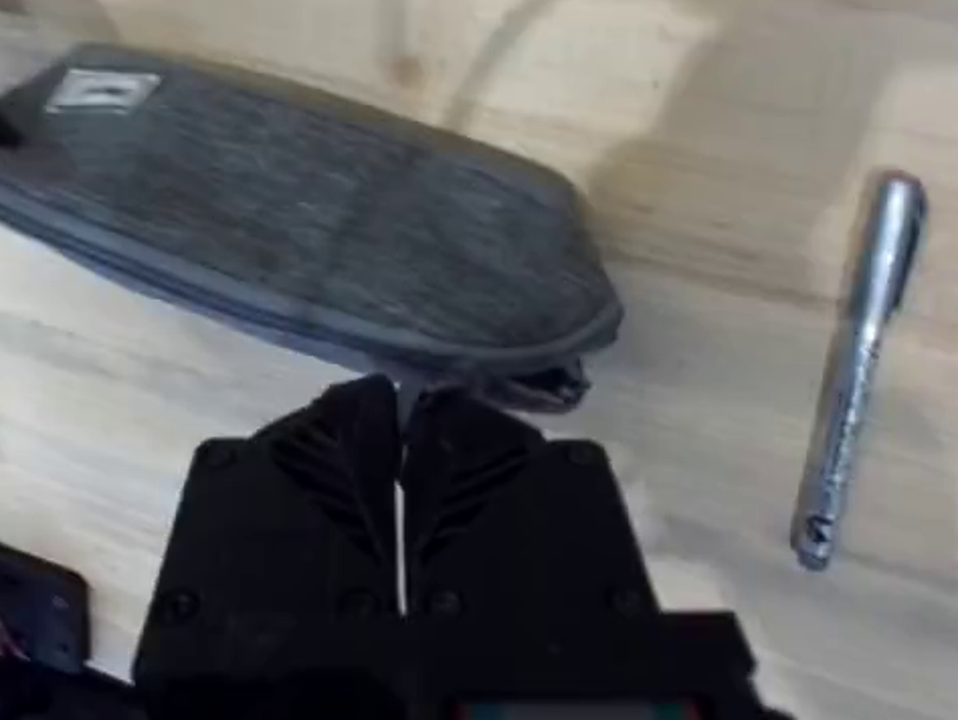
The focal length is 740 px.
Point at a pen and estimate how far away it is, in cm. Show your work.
Pixel: (855, 367)
Edges: (800, 563), (906, 174)
Apparent size = sqrt((906 - 800)^2 + (563 - 174)^2) = 403 px
True size ≈ 14.0 cm
Distance = focal length * true size / apparent size = 740 * 14.0 / 403 = 25.7 cm
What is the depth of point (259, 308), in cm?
20.9
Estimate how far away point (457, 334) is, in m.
0.217
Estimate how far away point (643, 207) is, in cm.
25.4
